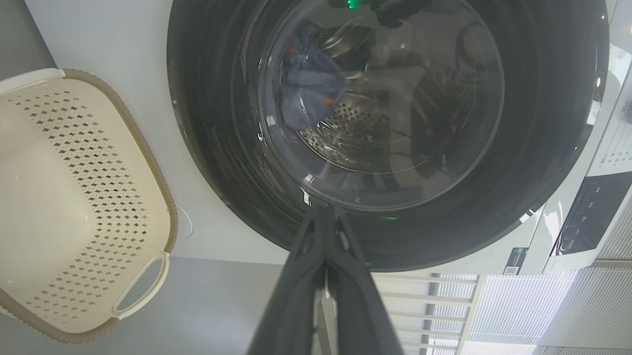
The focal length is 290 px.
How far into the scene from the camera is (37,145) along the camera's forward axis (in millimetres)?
401

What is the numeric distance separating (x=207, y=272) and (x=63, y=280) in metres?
0.391

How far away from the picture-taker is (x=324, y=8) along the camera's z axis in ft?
1.026

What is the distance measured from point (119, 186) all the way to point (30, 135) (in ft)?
0.420

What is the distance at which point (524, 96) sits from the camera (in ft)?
0.926

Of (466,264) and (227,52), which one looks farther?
(466,264)

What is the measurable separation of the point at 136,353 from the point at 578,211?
772 mm

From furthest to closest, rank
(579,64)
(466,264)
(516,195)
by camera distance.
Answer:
(466,264)
(516,195)
(579,64)

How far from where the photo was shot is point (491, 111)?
31.1 centimetres

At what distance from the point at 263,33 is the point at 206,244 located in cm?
39.4

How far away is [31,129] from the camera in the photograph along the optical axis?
1.270 ft

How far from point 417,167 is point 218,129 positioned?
0.265 metres

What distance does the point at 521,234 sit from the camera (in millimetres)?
408

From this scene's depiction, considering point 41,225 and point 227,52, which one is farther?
point 41,225

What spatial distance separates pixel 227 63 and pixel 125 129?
0.185m

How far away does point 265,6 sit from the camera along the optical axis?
0.955 ft

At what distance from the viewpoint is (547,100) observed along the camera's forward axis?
10.67 inches

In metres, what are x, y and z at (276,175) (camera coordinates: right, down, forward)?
(-0.052, -0.002, 0.401)

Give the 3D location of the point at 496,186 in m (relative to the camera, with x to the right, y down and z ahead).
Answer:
(0.218, 0.012, 0.336)

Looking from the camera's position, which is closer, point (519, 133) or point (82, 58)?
point (519, 133)

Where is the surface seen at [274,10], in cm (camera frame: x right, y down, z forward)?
(-4.3, -17.7, 29.9)

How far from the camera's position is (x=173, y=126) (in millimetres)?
418

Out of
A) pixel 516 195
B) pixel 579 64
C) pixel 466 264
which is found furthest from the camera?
pixel 466 264
